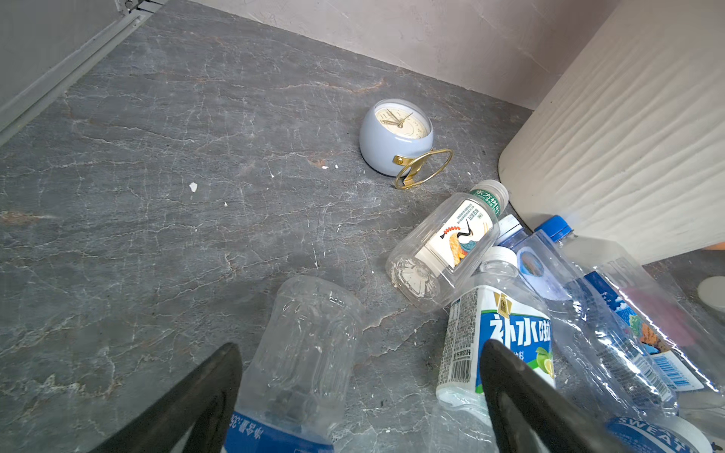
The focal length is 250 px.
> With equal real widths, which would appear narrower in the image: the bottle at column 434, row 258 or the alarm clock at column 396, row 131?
the alarm clock
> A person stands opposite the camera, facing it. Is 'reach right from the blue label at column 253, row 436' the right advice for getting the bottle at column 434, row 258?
no
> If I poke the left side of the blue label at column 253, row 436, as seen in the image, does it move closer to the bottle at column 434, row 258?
yes
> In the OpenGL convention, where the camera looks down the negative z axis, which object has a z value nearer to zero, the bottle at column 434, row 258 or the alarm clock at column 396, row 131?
the bottle
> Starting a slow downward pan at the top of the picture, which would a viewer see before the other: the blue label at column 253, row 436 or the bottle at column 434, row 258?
the bottle
